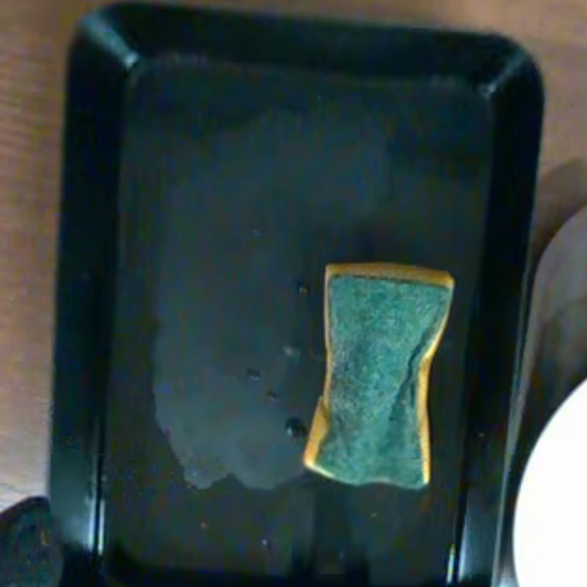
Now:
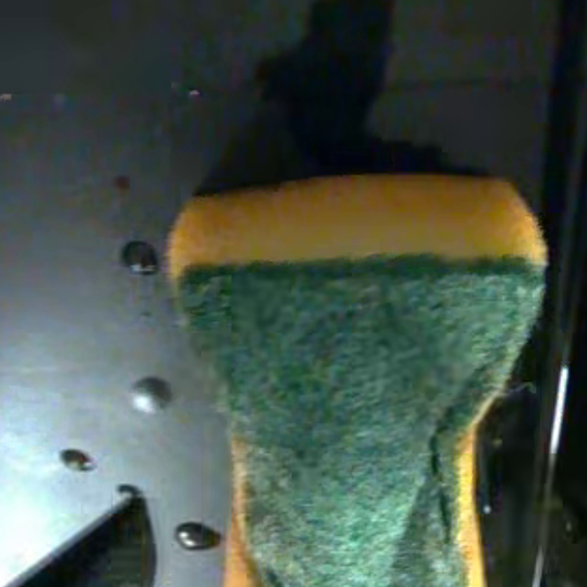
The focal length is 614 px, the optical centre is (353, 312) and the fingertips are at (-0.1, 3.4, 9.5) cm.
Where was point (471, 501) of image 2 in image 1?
[424, 395]
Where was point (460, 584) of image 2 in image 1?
[416, 425]
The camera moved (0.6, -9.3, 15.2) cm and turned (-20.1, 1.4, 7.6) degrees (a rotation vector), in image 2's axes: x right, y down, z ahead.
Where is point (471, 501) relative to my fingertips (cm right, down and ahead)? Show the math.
Same point in image 1: (424, 395)
Lens distortion: small
Corrected for the turn = (424, 395) rotated by (20.1, -1.4, -7.6) degrees = (406, 168)
Parallax in y = 168 − 501 = -333 px
Pixels from centre = 168 − 312 = -144 px
Depth = (focal length × move down − pixels from centre × move ahead) ÷ parallax = (614 × (-9.3) − (-144) × 15.2) ÷ (-333) = (-5710.2 − (-2188.8)) ÷ (-333) = -3521.4 ÷ (-333) = 10.6 cm
Right of the camera = (x − centre x) × depth ÷ focal length = (471 − 353) × 10.6 ÷ 614 = 2.0 cm
Down from the camera = (y − centre y) × depth ÷ focal length = (501 − 312) × 10.6 ÷ 614 = 3.3 cm
Offset = (right, down, depth) − fingertips = (2.0, 3.3, 10.6) − (-0.1, 3.4, 9.5) = (2.1, -0.1, 1.1) cm
If I closed now, would that point be between the fingertips? maybe
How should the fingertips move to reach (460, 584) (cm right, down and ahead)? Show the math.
Same point in image 1: (416, 425)
Lens distortion: small
Corrected for the turn = (416, 425) rotated by (20.1, -1.4, -7.6) degrees = (401, 200)
Parallax in y = 200 − 584 = -384 px
Pixels from centre = 200 − 312 = -112 px
Depth = (focal length × move down − pixels from centre × move ahead) ÷ parallax = (614 × (-9.3) − (-112) × 15.2) ÷ (-384) = (-5710.2 − (-1702.4)) ÷ (-384) = -4007.8 ÷ (-384) = 10.4 cm
Right of the camera = (x − centre x) × depth ÷ focal length = (460 − 353) × 10.4 ÷ 614 = 1.8 cm
Down from the camera = (y − centre y) × depth ÷ focal length = (584 − 312) × 10.4 ÷ 614 = 4.6 cm
Offset = (right, down, depth) − fingertips = (1.8, 4.6, 10.4) − (-0.1, 3.4, 9.5) = (1.9, 1.2, 0.9) cm
If I closed now, would that point be between the fingertips? maybe
